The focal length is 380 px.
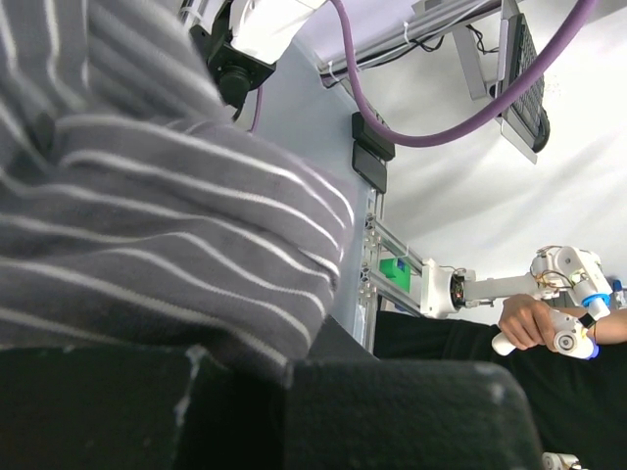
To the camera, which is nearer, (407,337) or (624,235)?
(407,337)

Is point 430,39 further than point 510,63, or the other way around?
point 430,39

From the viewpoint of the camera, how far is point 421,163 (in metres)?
1.326

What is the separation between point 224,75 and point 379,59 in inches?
16.92

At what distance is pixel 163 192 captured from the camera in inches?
3.57

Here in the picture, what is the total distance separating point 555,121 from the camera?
1063mm

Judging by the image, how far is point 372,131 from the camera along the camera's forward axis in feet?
2.896

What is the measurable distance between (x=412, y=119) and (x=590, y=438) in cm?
80.4

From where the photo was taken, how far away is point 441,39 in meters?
0.687

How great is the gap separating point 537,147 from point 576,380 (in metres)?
0.488

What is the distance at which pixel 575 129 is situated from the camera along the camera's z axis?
1069mm

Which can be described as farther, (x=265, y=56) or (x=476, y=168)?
(x=476, y=168)

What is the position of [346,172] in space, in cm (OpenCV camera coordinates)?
(7.2, -13.7, 81.5)

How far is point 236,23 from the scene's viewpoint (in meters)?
0.366

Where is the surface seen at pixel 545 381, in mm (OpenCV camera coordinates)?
(484, 299, 788)

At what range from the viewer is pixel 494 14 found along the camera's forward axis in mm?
644

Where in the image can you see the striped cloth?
(147, 226)

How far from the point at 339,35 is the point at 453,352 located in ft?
2.409
